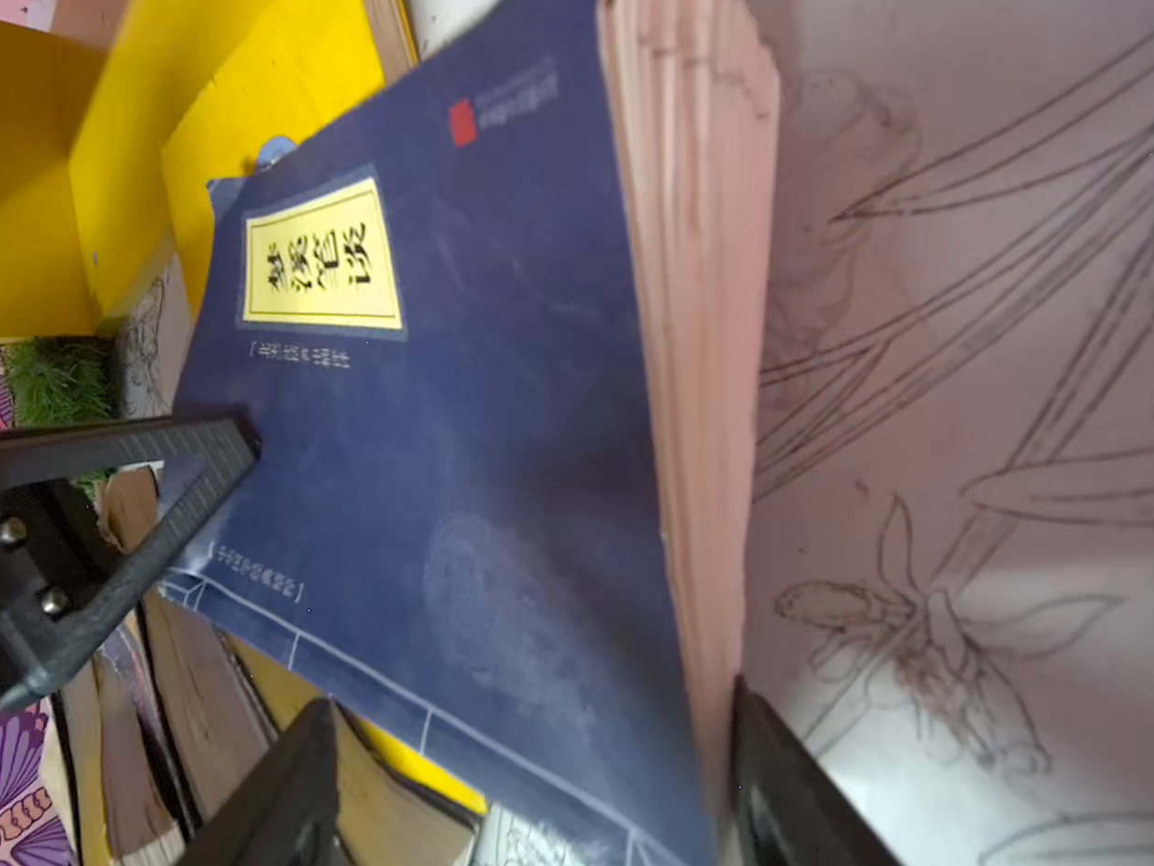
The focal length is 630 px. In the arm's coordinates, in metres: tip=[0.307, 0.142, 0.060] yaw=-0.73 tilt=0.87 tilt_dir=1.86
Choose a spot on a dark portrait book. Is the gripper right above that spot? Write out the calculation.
Dark portrait book: at (479, 332)
Spot straight below the gripper: (592, 691)
Offset right in the picture ≈ -0.026 m
Offset up in the picture ≈ 0.057 m
Picture right, in the arm's axes = (cos(yaw), sin(yaw)) = (cos(-0.73), sin(-0.73)) = (0.745, -0.667)
Picture up, in the arm's axes = (-sin(yaw), cos(yaw)) = (0.667, 0.745)
Move = offset right × picture right + offset up × picture up = -0.026 × (0.745, -0.667) + 0.057 × (0.667, 0.745) = (0.019, 0.060) m
New position = tip + move = (0.307, 0.142) + (0.019, 0.060) = (0.326, 0.202) m
Length of the move = √(0.019² + 0.060²) = 0.063 m
Lined up (within 0.02 m)? 0.063 ≥ 0.02, so no
